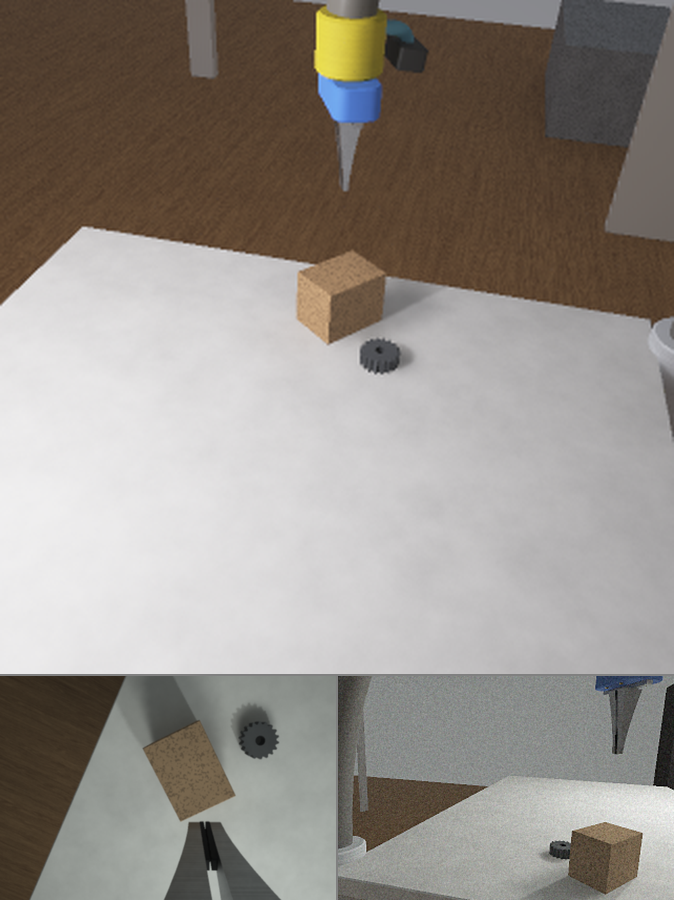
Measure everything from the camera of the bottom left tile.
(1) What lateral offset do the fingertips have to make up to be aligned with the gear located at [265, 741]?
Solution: 8.8 centimeters right
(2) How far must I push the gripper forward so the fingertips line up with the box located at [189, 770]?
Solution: 11.6 centimeters
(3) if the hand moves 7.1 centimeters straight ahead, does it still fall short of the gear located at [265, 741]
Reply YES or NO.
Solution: YES
